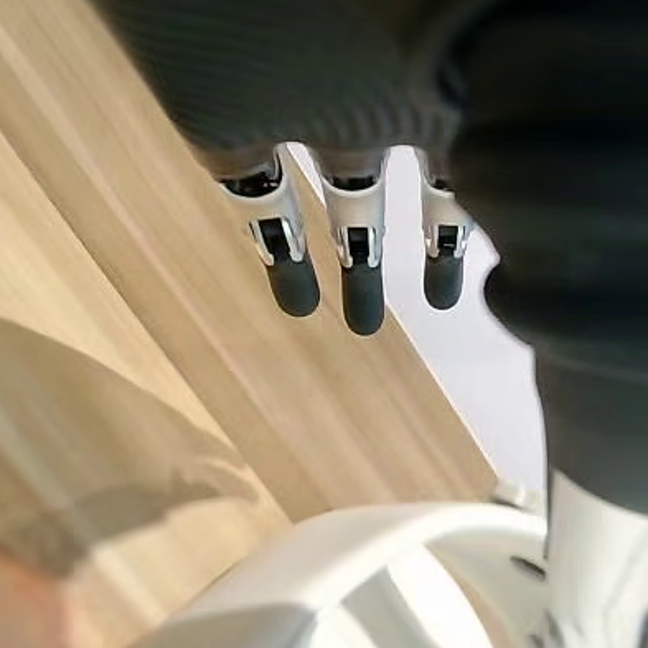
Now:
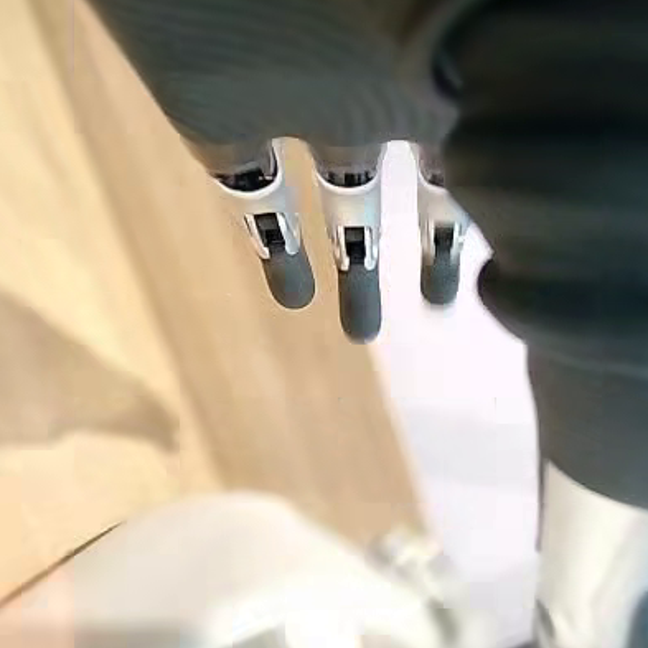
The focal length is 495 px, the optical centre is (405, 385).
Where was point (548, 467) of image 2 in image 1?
on the gripper
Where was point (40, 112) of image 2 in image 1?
[276, 566]
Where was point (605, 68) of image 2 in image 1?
on the gripper
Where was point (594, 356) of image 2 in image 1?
on the gripper
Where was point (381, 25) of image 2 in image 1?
on the gripper
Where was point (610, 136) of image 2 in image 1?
on the gripper
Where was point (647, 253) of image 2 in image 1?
on the gripper
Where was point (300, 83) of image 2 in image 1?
on the gripper
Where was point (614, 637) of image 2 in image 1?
on the gripper
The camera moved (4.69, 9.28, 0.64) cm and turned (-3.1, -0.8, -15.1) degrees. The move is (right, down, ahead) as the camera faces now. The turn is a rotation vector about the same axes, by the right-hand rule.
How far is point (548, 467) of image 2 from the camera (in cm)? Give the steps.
Same point in image 1: it moves with the camera, so can't triangulate
Depth ≈ 6.3 cm
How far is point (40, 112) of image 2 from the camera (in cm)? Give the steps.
Same point in image 1: (276, 566)
Lens distortion: small
With the camera's turn undone = (276, 566) rotated by (3.1, 0.8, 15.1) degrees = (247, 498)
Shift in y = 498 - 112 = 386 px
Pixels from centre = 498 - 385 = 113 px
Depth = (focal length * move down - pixels from centre * move ahead) / shift = (495 * 9.28 - 113 * 0.64) / 386 = (4593.6 - 72.32) / 386 = 4521.28 / 386 = 11.7 cm
